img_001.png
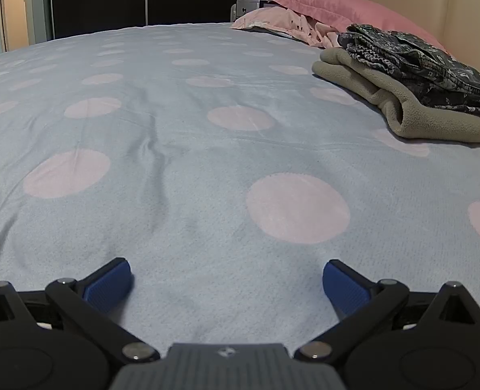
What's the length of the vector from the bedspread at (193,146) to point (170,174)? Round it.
Just about 0.05 m.
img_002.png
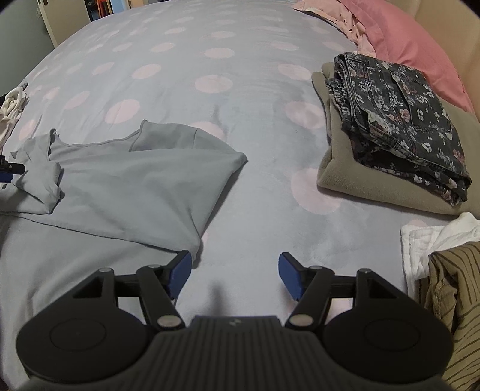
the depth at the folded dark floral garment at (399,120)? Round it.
It's about 0.23 m away.
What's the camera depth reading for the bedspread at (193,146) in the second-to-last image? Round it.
Estimated at 0.25 m.
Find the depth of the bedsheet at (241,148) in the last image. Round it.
About 0.30 m from the camera.
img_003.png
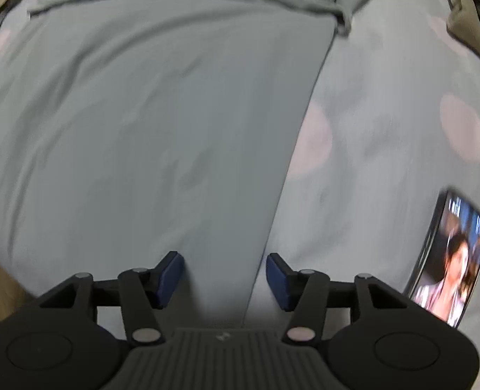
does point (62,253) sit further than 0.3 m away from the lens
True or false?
false
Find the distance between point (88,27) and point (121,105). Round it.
That's roughly 0.13 m.
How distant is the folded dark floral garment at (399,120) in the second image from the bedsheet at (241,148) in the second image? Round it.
Approximately 0.23 m.
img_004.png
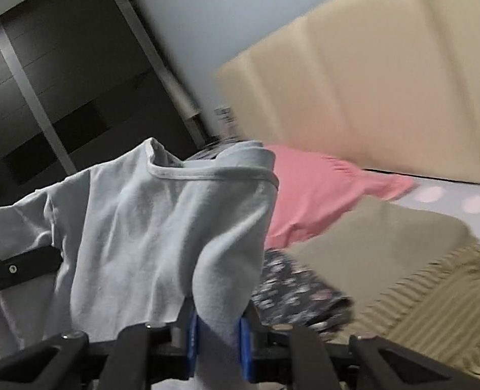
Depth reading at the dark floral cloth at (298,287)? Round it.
Its depth is about 0.63 m.
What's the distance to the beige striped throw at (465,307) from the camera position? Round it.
The camera is 0.36 m from the beige striped throw at (465,307).
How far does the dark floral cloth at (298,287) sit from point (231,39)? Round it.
About 1.39 m.
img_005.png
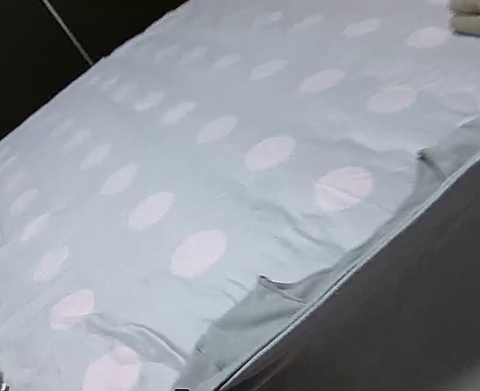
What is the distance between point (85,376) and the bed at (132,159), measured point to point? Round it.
Approximately 0.41 m.
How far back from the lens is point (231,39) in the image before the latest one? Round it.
The camera is 1.69 m from point (231,39) in the image before the latest one.
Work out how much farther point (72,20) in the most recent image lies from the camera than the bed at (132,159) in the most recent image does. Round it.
Depth difference is 1.29 m.
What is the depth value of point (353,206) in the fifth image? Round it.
Around 0.50 m.
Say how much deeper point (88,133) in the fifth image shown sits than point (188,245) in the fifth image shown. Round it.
Around 0.45 m deeper.
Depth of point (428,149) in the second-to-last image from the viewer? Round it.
Estimated at 0.89 m.
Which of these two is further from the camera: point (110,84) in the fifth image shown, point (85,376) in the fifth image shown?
Point (110,84) in the fifth image shown is further.
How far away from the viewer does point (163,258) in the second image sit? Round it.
About 0.23 m.
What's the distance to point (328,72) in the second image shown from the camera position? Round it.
Its depth is about 0.33 m.
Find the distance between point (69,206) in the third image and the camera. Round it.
0.17 m or so.
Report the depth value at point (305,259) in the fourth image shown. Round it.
Depth: 0.72 m.
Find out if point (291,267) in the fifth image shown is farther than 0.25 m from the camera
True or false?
true
